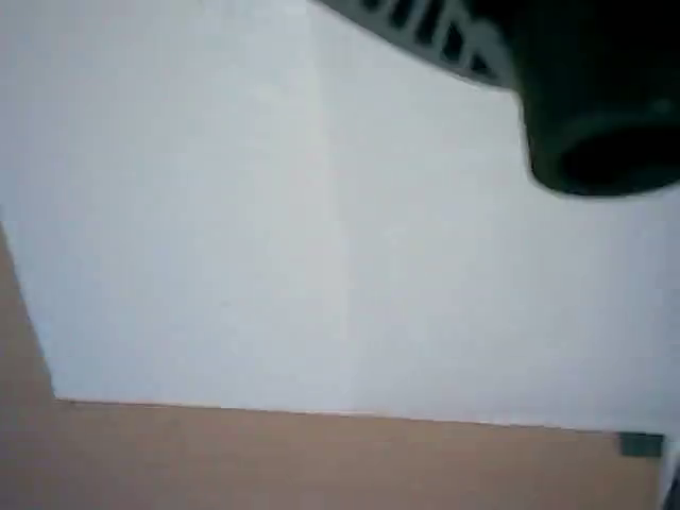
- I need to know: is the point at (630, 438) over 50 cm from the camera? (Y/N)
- N
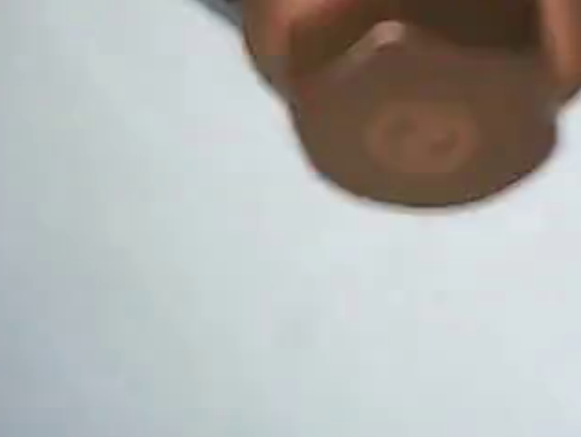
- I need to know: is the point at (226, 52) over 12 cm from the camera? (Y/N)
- Y
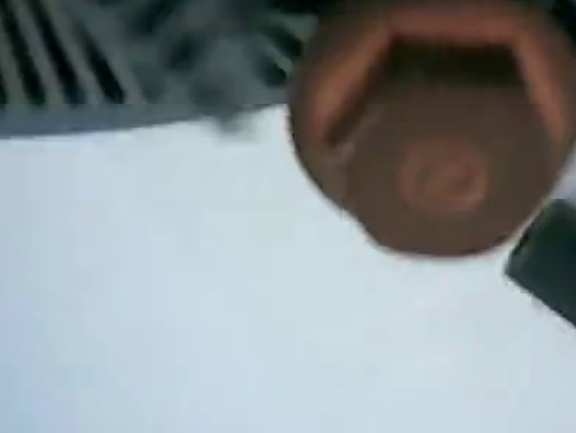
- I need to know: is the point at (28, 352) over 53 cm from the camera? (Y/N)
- N
